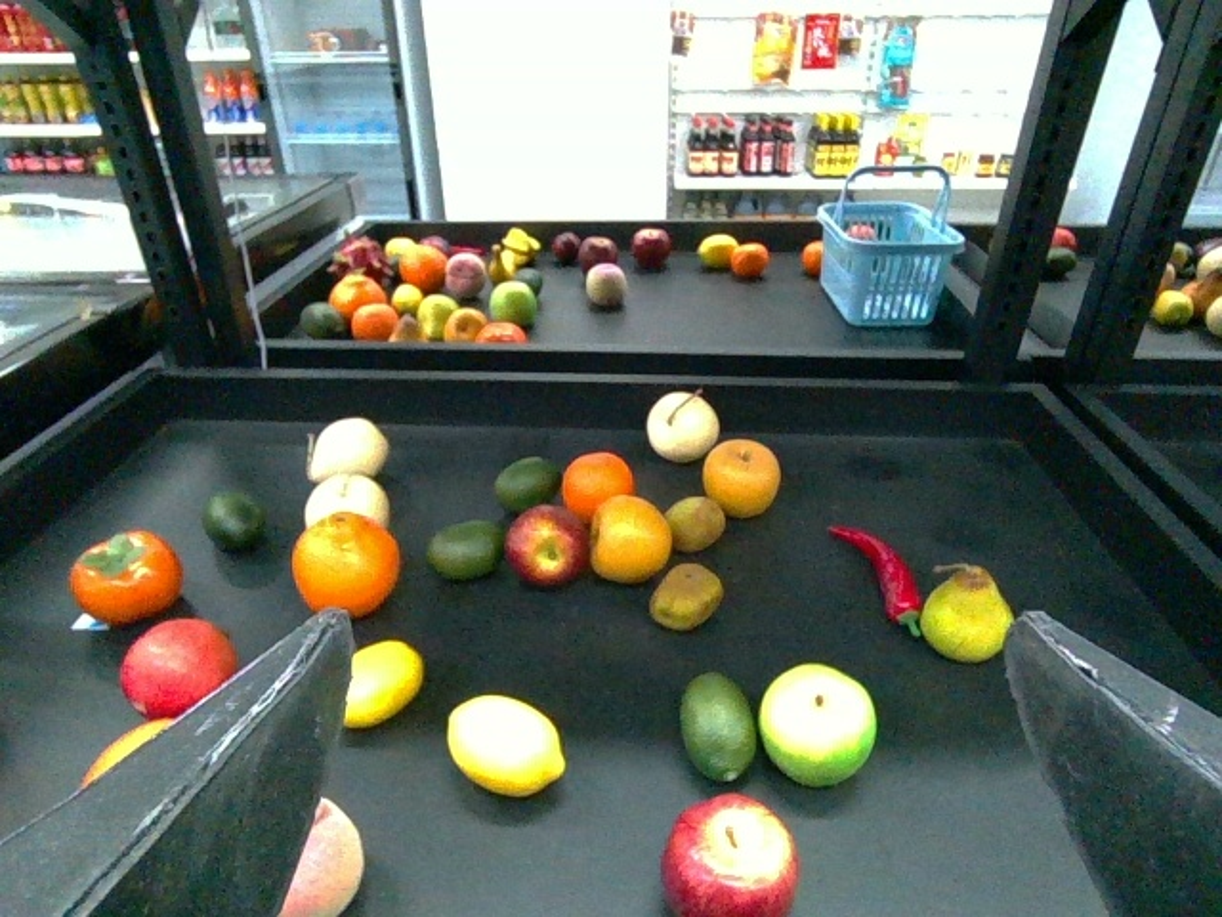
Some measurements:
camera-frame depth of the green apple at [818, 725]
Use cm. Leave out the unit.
54
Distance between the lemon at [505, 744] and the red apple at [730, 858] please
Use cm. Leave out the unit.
18
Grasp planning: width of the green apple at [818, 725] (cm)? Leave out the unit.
8
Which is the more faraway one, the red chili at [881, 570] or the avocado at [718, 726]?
red chili
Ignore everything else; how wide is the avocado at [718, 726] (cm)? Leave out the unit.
6
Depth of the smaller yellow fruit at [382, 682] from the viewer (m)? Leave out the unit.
0.60
